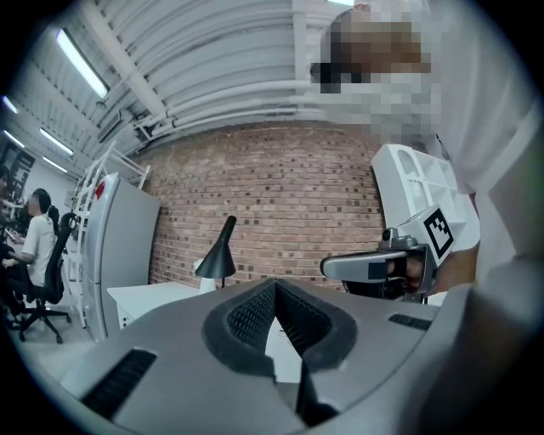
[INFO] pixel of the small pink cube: not in the image
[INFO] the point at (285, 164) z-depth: 113 centimetres
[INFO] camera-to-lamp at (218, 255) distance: 43 centimetres
